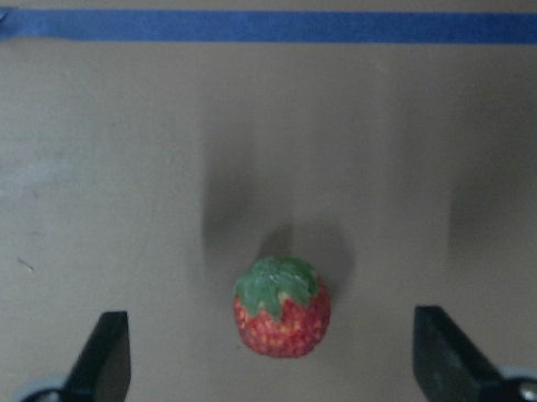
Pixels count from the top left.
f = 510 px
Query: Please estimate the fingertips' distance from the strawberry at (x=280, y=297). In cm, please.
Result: 1.2 cm.
